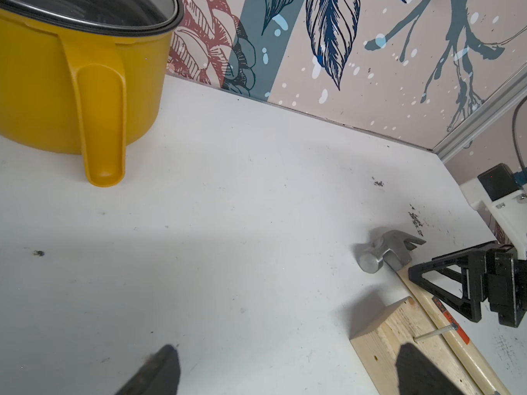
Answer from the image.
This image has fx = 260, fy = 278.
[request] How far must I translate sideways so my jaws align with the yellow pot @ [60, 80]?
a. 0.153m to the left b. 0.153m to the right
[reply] a.
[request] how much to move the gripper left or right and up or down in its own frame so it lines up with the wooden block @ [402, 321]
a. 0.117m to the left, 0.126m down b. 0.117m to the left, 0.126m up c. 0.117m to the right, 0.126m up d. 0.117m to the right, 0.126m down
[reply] d.
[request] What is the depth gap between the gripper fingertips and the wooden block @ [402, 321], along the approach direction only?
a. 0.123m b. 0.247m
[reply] a.
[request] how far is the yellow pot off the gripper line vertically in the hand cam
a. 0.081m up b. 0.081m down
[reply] a.
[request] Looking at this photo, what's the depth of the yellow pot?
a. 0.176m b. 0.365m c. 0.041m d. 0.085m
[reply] a.
